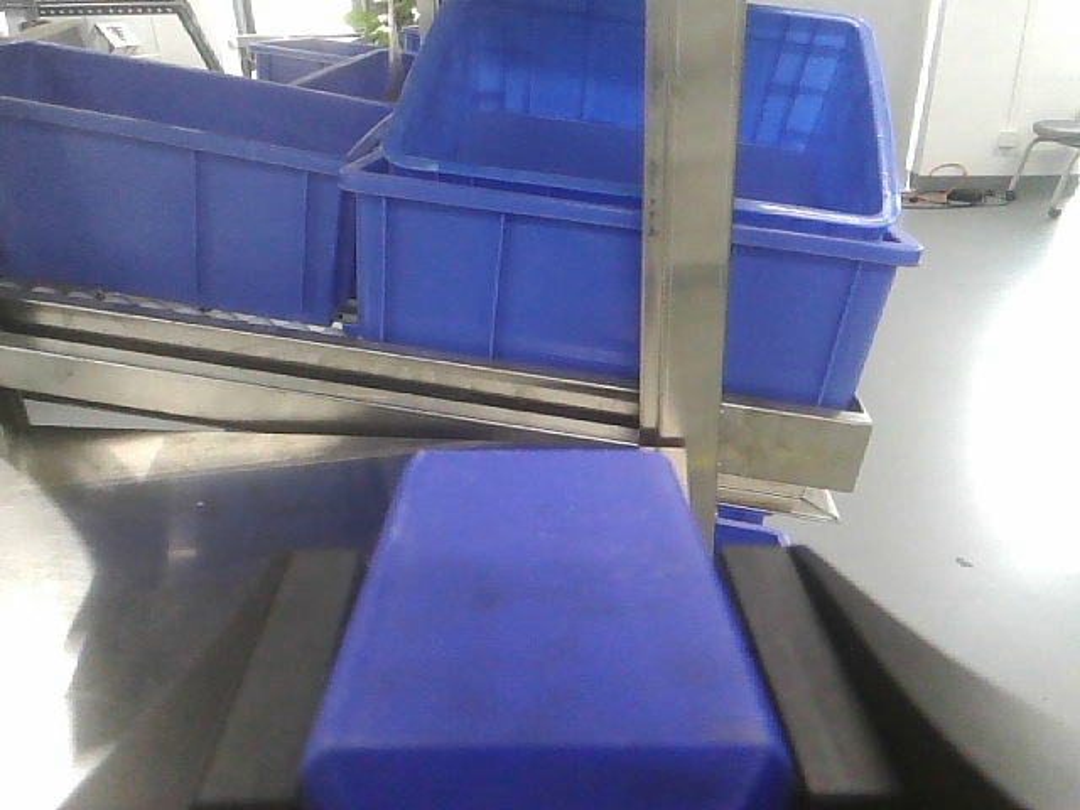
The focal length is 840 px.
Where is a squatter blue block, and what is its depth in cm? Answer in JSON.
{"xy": [545, 650], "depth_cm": 8.6}
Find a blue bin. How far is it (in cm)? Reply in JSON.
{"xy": [159, 181], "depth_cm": 73.7}
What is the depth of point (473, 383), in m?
0.709
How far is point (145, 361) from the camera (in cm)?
70.2
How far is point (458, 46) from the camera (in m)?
0.836
